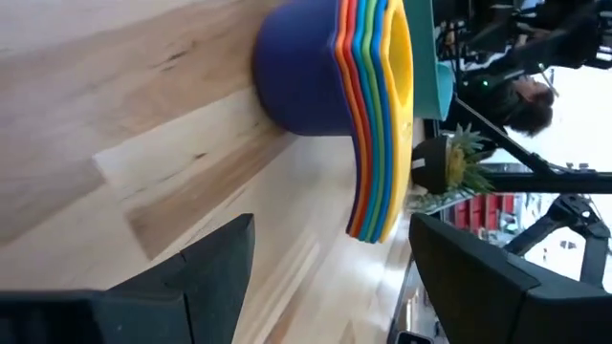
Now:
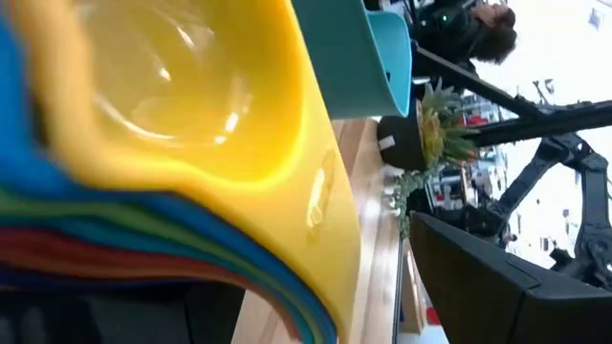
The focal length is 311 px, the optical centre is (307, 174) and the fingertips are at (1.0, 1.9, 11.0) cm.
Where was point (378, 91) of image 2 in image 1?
[431, 100]
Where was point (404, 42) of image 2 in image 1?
[448, 85]
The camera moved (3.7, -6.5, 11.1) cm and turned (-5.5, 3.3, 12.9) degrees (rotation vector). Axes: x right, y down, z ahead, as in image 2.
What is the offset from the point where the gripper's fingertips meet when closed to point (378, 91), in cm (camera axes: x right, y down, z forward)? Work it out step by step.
Same point in image 1: (431, 100)
Lens distortion: small
Corrected for the turn = (431, 100) rotated by (5.5, -3.3, -12.9) degrees = (391, 45)
Parallax in y = 45 − 91 = -46 px
Pixels from centre = 45 − 174 = -129 px
Depth = (focal length × move down − pixels from centre × move ahead) / parallax = (311 × (-6.5) − (-129) × 11.1) / (-46) = (-2021.5 − (-1431.9)) / (-46) = -589.6 / (-46) = 12.8 cm
Right of the camera = (x − centre x) × depth / focal length = (378 − 307) × 12.8 / 311 = 2.9 cm
Down from the camera = (y − centre y) × depth / focal length = (91 − 174) × 12.8 / 311 = -3.4 cm
Offset = (right, down, depth) − fingertips = (2.9, -3.4, 12.8) − (1.0, 1.9, 11.0) = (1.9, -5.3, 1.8) cm
Between the fingers? no
